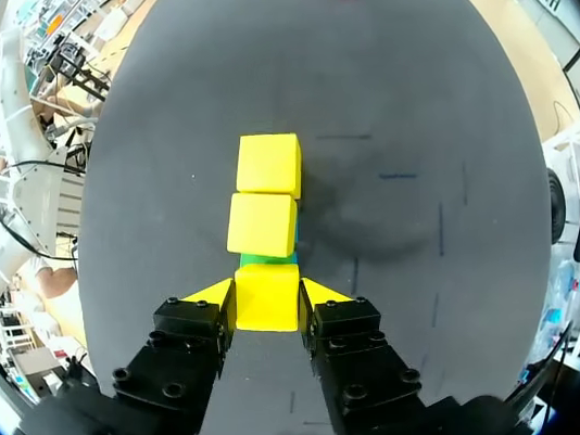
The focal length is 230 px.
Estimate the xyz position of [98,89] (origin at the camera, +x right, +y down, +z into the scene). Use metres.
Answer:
(-1.522, -0.994, 1.125)

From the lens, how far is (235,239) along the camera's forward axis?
0.112 metres

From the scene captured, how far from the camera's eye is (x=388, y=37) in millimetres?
194

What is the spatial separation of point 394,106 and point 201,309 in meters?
0.228

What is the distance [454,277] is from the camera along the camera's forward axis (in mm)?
171

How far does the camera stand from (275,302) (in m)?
0.099

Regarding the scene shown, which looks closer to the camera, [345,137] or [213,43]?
[345,137]

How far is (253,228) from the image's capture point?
0.364 feet

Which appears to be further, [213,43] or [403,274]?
[213,43]

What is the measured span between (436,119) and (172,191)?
28.4 centimetres

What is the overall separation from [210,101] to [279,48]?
4.09 inches

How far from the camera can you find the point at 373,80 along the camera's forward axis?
0.640 ft

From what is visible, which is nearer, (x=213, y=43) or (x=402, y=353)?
(x=402, y=353)

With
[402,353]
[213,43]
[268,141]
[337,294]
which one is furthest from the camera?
[213,43]

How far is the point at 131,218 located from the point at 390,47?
36.8cm

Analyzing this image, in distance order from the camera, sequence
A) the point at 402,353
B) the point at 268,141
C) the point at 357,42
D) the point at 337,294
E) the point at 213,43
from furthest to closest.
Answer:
the point at 213,43
the point at 357,42
the point at 402,353
the point at 268,141
the point at 337,294

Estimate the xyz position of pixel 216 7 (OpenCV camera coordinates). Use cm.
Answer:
(-11.4, -34.1, 24.0)

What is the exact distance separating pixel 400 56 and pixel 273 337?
324 mm

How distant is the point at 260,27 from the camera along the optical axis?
0.724 feet

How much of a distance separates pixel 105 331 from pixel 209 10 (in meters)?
0.532

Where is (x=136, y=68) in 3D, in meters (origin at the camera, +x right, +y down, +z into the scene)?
(-0.249, -0.239, 0.252)

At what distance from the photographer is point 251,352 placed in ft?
0.636

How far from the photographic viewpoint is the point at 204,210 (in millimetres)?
210
